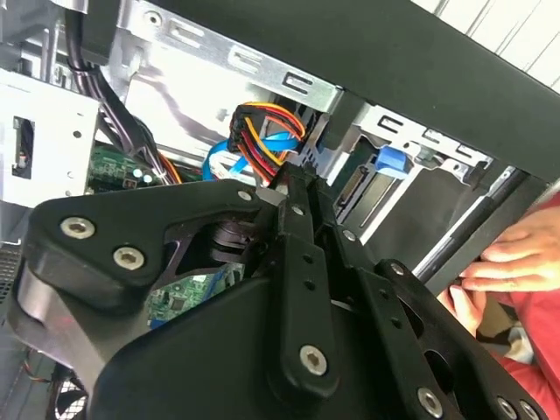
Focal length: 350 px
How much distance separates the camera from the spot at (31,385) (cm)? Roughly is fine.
About 34cm.
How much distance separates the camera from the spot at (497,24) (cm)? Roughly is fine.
About 31cm.
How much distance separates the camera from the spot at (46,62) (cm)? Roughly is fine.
About 16cm.
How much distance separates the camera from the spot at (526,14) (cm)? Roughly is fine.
About 30cm.
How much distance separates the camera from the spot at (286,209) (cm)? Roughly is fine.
About 11cm.
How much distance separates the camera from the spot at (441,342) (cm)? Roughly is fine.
About 10cm.
